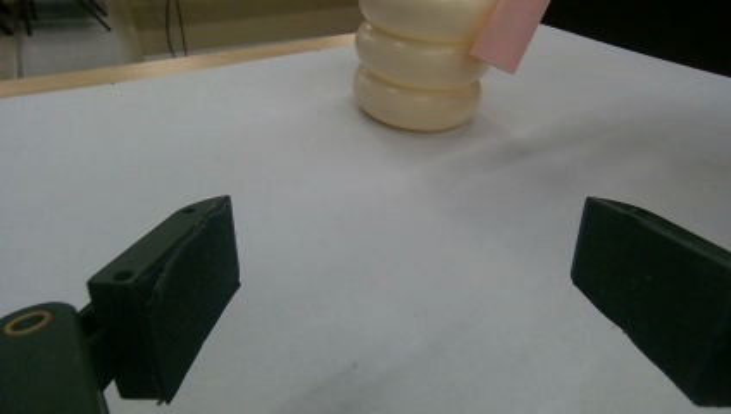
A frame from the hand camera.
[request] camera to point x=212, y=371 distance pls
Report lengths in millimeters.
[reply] 136 mm.
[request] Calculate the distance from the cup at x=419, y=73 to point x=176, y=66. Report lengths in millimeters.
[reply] 283 mm.
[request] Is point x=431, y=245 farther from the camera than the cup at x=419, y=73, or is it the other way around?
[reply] The cup at x=419, y=73.
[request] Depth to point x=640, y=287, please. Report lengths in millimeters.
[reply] 78 mm.
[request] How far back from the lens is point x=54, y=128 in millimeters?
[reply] 251 mm.
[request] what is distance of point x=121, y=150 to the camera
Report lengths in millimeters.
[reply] 238 mm.
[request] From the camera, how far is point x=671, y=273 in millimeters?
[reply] 71 mm.
